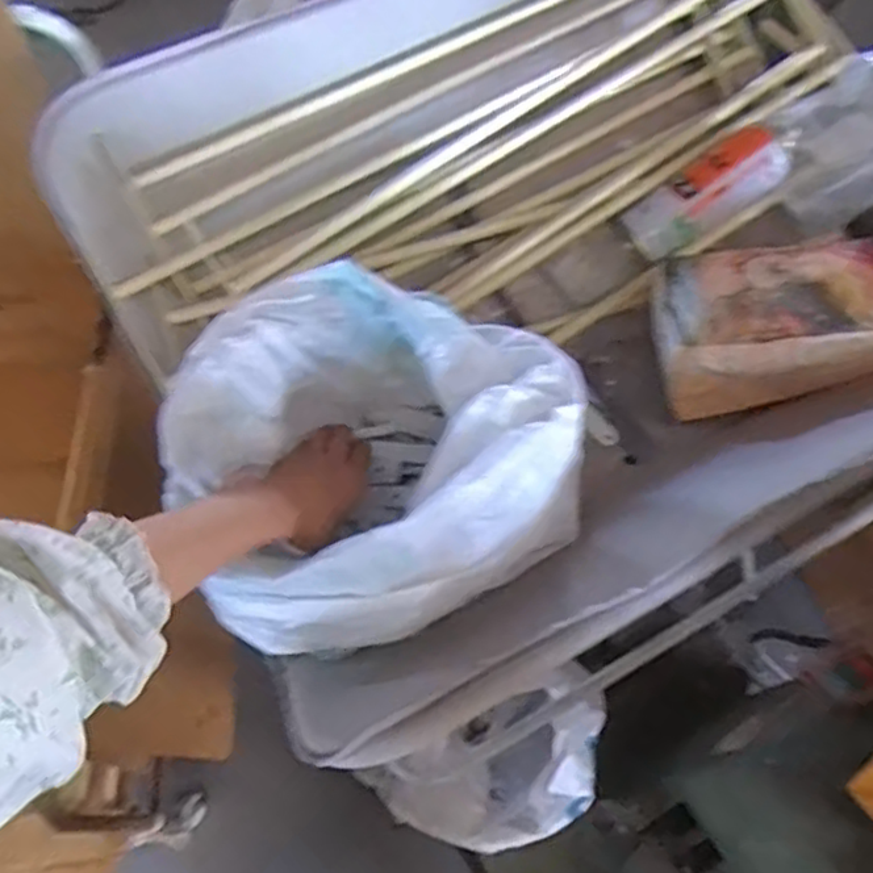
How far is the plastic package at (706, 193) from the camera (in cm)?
77.1
